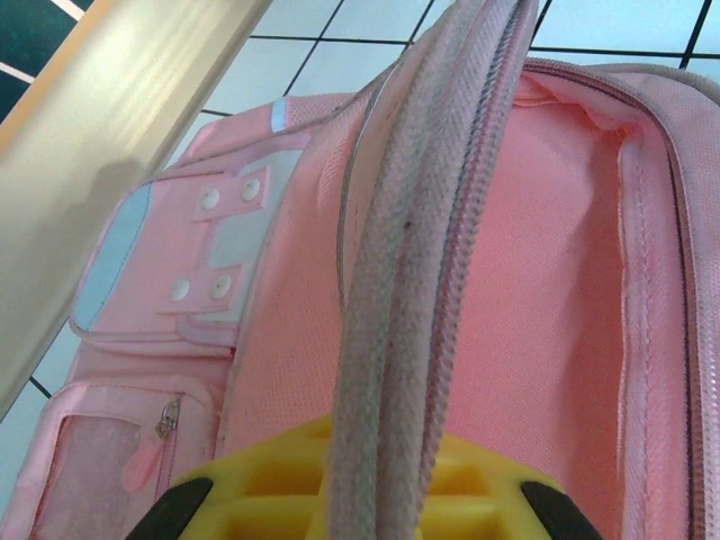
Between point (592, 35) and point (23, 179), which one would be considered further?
point (23, 179)

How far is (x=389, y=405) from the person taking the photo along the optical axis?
6.0 cm

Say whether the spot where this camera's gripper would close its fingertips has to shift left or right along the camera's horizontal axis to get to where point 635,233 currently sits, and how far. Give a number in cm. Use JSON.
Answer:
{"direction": "right", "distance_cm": 8.8}

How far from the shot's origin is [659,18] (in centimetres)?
29.4

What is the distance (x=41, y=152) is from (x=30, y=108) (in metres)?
0.036

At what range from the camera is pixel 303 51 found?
1.409 ft

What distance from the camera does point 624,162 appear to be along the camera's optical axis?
0.150 metres

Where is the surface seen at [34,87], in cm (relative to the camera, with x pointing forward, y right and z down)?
(37.2, -27.3, -15.7)

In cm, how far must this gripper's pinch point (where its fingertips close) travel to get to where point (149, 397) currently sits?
19.5

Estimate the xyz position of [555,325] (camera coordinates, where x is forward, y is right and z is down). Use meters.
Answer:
(0.158, 0.070, 0.019)

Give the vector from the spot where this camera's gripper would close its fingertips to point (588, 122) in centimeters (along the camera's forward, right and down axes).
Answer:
(7.0, 8.4, -9.0)

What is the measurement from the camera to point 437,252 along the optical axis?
67mm

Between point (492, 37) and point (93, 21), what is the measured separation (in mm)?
446

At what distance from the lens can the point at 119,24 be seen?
1.336ft

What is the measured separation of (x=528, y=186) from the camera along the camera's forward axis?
168mm

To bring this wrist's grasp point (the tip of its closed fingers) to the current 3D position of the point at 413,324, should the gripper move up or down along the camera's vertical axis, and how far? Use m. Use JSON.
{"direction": "up", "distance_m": 0.027}

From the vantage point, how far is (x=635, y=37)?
0.295 meters

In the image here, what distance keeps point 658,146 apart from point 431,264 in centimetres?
12.1

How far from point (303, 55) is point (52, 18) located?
21.1 cm

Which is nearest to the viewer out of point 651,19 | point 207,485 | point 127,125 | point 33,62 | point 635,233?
point 207,485

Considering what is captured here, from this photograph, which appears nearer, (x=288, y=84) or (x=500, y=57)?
(x=500, y=57)

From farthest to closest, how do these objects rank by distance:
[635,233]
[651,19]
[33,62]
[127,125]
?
[127,125]
[33,62]
[651,19]
[635,233]

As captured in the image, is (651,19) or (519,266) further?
(651,19)

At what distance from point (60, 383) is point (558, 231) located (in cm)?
40.8

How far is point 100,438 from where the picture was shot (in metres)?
0.246

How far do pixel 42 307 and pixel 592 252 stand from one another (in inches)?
18.61

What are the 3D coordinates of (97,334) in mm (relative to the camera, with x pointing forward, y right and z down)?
(274, -162, 39)
